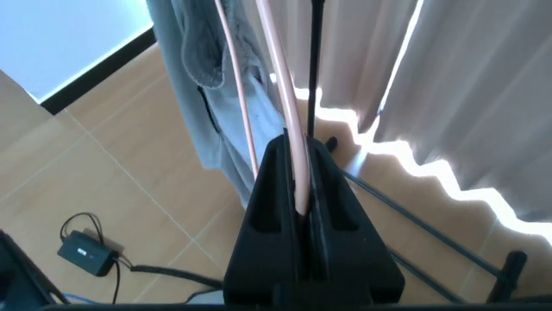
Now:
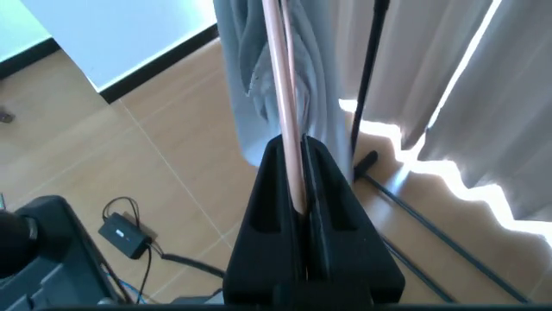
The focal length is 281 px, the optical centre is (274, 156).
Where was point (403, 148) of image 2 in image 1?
[359, 131]
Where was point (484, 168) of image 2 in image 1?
[431, 145]
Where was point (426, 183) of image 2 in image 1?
[383, 163]
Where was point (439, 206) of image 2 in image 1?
[396, 184]
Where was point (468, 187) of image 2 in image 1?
[419, 164]
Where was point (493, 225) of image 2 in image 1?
[444, 197]
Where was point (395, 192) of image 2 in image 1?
[356, 174]
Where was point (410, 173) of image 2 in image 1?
[368, 154]
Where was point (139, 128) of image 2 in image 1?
[91, 138]
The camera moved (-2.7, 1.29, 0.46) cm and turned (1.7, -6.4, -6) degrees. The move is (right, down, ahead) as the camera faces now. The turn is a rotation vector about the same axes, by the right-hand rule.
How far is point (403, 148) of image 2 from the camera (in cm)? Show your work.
In image 1: (359, 131)
Lens distortion: small
Without the rotation = (359, 131) rotated by (-1.7, 6.4, 6) degrees = (396, 150)
Parallax in x = 396 - 403 = -7 px, too small to triangulate
Depth by eye ~ 109.4 cm
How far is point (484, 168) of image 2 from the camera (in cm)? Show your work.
In image 1: (431, 145)
Lens distortion: small
Without the rotation = (431, 145) rotated by (-1.7, 6.4, 6) degrees = (475, 172)
Parallax in x = 475 - 484 = -9 px, too small to triangulate
Depth by eye ~ 91.3 cm
